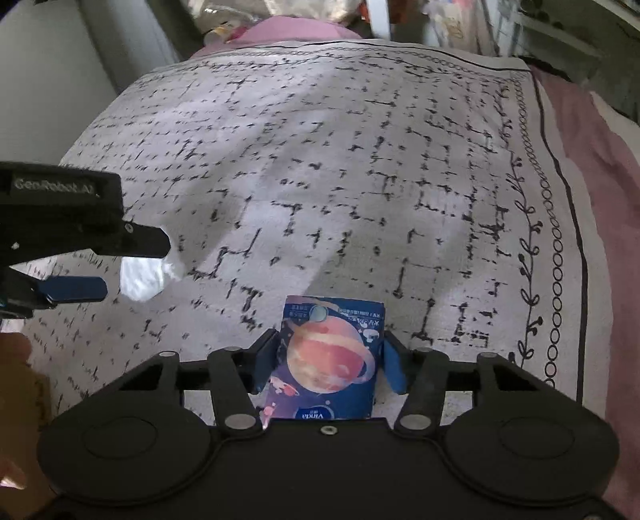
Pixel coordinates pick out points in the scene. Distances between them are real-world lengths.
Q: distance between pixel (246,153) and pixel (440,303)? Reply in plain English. Pixel (440,303) lies at a distance from pixel (246,153) of about 20.4 cm.
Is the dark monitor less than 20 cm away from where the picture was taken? I can't spot any dark monitor.
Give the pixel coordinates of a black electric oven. This photo doesn't show any black electric oven.
